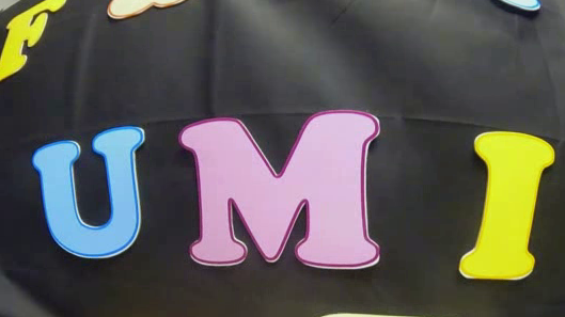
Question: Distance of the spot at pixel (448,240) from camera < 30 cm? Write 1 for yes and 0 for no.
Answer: 0

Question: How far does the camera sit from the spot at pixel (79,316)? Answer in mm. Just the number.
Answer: 683

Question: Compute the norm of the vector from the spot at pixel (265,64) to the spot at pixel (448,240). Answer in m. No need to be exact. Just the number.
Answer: 0.48

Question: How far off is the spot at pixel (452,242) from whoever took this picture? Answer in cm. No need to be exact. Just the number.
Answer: 53

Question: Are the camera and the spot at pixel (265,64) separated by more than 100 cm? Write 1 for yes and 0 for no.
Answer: 0

